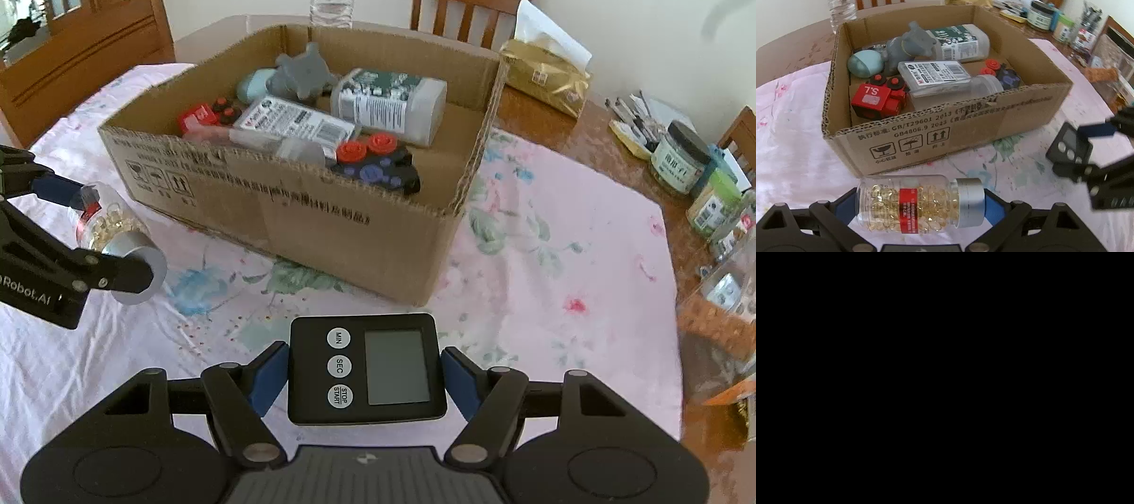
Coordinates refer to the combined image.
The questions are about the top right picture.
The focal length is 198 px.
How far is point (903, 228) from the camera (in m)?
0.12
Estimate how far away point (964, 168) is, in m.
0.20
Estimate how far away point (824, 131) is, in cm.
13.4
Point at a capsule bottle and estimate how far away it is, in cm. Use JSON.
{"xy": [915, 205], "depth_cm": 12.1}
